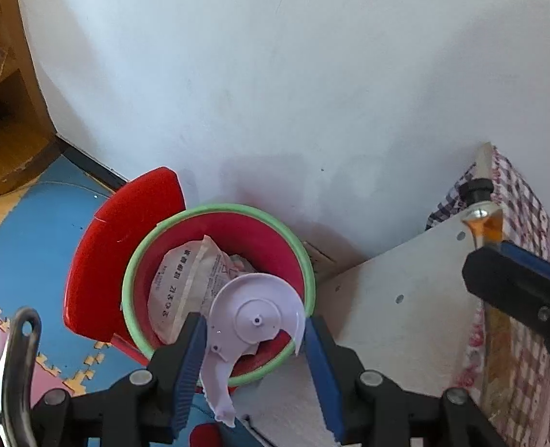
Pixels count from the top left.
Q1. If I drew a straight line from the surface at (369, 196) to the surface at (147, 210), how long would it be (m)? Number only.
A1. 0.325

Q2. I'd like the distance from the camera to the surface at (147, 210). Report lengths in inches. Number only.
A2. 16.2

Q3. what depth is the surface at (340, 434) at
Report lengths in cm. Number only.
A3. 6.2

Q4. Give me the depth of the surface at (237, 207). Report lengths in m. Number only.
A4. 0.415

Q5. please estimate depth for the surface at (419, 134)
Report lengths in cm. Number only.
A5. 29.6

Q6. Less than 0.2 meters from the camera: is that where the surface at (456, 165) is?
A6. No.

